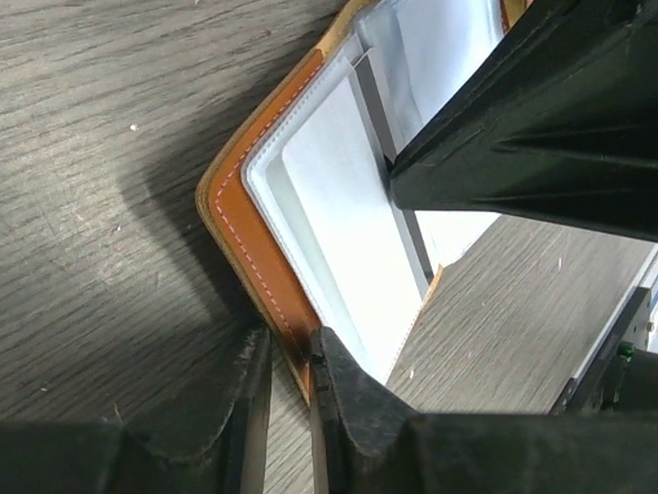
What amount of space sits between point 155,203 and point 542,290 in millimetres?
254

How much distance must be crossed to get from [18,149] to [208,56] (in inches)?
1.90

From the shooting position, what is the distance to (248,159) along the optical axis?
12.3 centimetres

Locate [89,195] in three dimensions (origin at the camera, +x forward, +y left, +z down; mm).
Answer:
(109, 48, -10)

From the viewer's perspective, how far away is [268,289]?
0.133 metres

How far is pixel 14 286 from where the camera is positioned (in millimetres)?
100

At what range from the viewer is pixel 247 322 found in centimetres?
14.7

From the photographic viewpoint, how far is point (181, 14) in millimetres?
121

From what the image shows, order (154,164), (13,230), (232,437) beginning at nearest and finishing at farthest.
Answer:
1. (232,437)
2. (13,230)
3. (154,164)

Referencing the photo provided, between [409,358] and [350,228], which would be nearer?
[350,228]

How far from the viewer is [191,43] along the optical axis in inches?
4.86

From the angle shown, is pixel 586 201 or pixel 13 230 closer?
pixel 13 230

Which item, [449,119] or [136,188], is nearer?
[136,188]

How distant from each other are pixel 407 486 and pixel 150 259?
0.318 feet

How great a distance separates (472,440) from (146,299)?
0.102 meters

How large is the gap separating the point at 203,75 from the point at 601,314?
1.263 feet

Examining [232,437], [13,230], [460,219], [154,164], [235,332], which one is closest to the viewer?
[232,437]

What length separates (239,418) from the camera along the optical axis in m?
0.085

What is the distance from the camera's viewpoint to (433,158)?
15.1 centimetres

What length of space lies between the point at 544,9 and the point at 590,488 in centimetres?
12.5

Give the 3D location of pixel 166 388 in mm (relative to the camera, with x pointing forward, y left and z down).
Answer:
(130, 39, 34)

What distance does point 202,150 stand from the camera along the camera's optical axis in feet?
0.423

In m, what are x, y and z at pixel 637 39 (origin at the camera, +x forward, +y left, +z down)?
(0.117, -0.062, -0.042)
